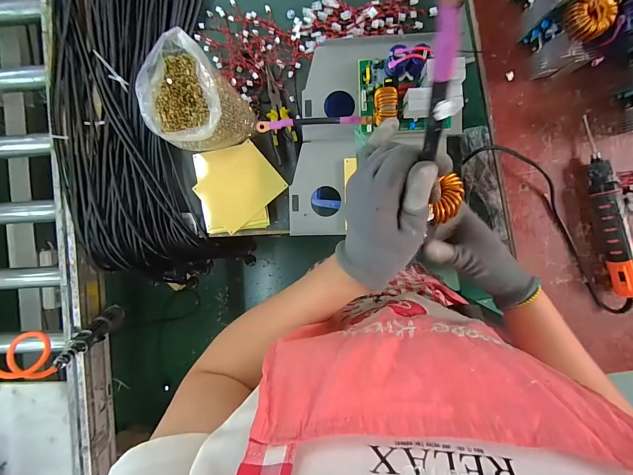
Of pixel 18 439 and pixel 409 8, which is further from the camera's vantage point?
pixel 18 439

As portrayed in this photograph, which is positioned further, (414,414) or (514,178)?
(514,178)

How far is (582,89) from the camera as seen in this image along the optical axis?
542mm

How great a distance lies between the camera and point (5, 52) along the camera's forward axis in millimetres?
903

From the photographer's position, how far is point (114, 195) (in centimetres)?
63.4

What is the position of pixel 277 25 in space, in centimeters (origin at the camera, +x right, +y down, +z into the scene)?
(-7.9, -42.9, 63.4)

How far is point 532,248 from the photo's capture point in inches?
21.96

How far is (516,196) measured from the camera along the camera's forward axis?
1.821 ft

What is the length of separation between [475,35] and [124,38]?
2.256ft

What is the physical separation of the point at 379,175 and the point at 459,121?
37.7 centimetres

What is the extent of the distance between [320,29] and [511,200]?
1.598 feet

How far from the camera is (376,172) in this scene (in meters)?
0.241

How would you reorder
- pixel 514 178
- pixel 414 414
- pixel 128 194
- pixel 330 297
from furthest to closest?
1. pixel 128 194
2. pixel 514 178
3. pixel 330 297
4. pixel 414 414

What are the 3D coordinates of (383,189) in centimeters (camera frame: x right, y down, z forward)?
(5.0, -3.6, 23.6)

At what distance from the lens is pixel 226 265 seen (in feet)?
4.597

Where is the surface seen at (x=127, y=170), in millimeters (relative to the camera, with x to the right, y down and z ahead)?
(-382, -135, 632)

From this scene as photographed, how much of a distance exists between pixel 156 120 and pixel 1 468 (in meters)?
0.838

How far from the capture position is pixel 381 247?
0.249 metres

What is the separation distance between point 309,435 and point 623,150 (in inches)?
27.38

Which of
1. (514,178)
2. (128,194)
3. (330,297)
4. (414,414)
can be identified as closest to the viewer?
(414,414)

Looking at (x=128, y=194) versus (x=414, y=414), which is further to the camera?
(x=128, y=194)

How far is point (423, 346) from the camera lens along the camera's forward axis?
0.235 meters

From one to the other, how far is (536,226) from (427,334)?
0.441 metres
